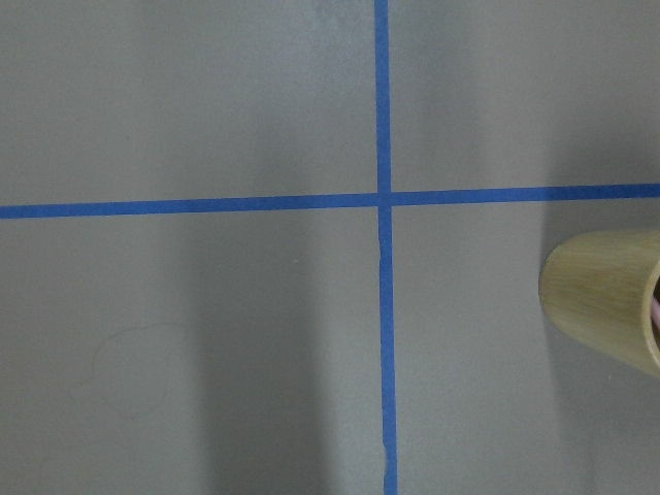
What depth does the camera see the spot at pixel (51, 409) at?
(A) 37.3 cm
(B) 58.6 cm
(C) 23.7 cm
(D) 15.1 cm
(A) 37.3 cm
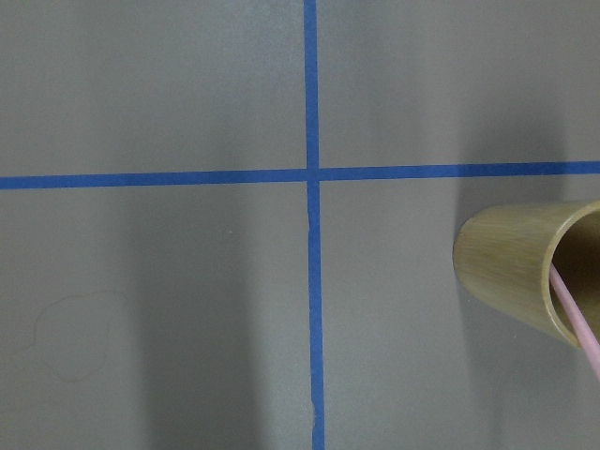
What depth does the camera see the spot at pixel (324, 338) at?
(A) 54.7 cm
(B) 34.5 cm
(B) 34.5 cm
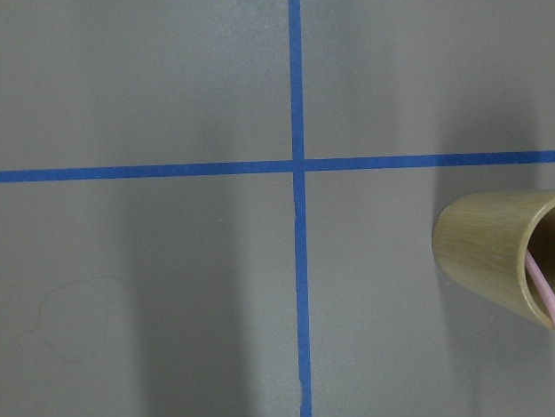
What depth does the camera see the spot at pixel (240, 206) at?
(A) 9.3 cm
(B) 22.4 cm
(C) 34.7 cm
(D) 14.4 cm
(C) 34.7 cm
